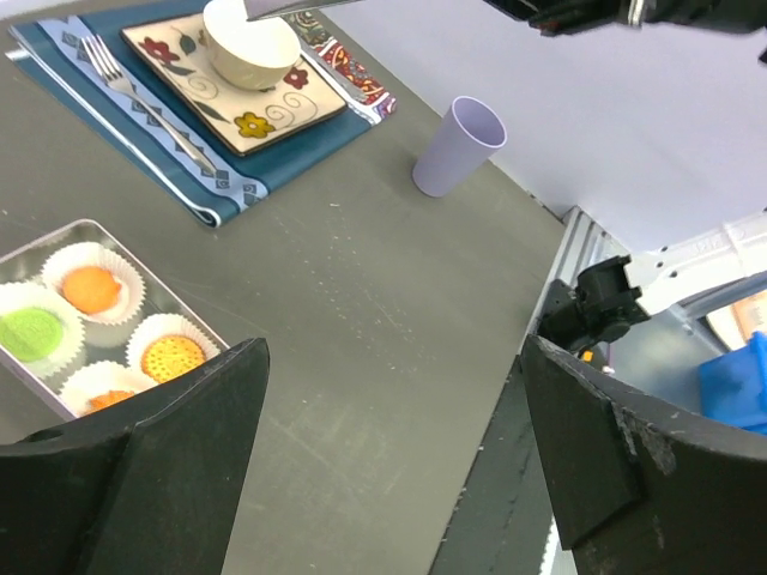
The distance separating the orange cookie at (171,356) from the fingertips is 32.3 centimetres.
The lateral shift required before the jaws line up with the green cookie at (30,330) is 28.7 centimetres to the left.
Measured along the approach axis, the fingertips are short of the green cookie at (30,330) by 12.7 centimetres.
